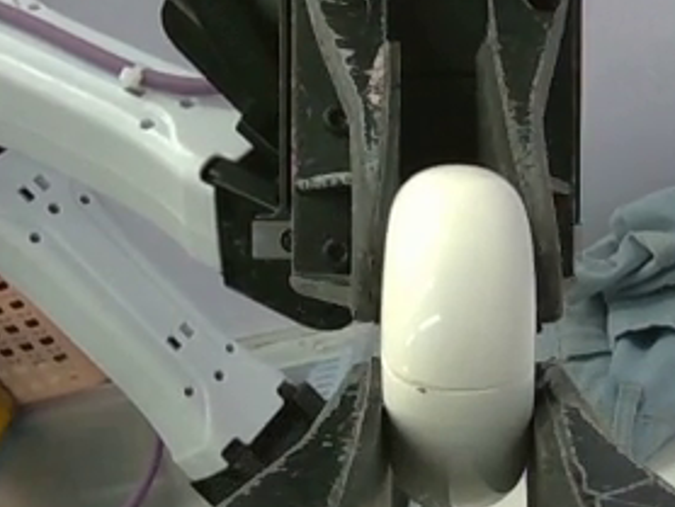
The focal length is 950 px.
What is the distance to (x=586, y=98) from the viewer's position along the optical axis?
2.332 ft

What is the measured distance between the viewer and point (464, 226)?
126 millimetres

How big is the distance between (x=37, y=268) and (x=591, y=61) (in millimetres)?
417

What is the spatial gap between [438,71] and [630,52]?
0.518 metres

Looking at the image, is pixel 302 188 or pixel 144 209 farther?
pixel 144 209

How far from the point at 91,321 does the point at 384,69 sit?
14.15 inches

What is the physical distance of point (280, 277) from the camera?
1.170 feet

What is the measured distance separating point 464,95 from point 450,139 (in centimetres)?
1.0

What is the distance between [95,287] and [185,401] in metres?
0.074

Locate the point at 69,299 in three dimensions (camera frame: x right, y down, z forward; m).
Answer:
(-0.133, 0.024, 0.501)

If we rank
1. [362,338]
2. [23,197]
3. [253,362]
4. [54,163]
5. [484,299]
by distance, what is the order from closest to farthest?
[484,299]
[54,163]
[23,197]
[253,362]
[362,338]

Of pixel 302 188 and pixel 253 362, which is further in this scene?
pixel 253 362

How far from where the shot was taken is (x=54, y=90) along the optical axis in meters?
0.400

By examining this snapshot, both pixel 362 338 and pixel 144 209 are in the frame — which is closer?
pixel 144 209

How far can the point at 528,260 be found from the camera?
128 mm

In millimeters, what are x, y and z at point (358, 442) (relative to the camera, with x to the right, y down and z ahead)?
(3, 22, 110)

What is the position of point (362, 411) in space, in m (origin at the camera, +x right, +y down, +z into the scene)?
(0.003, 0.020, 0.122)

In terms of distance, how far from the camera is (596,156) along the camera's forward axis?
0.735 m

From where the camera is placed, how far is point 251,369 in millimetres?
528

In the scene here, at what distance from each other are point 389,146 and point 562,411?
0.197 ft

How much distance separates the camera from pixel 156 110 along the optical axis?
0.385 metres

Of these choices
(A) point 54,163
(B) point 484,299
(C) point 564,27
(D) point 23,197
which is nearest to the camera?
(B) point 484,299

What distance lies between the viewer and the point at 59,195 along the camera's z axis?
0.505 metres
